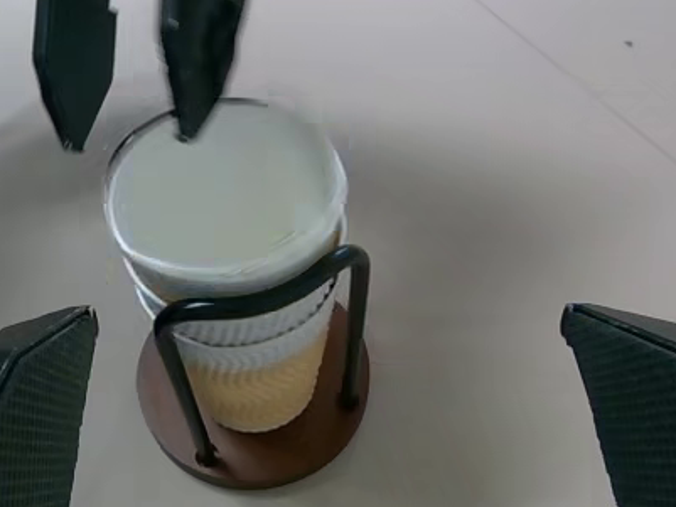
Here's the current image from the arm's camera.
what depth is point [658, 110] at
42.7 centimetres
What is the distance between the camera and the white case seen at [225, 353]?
No white case in view, so I can't say.
Where in the image can you see the top cup?
[225, 197]
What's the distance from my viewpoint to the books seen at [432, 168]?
The camera can't see the books from here.
Depth to point [201, 240], please.
19.0 centimetres
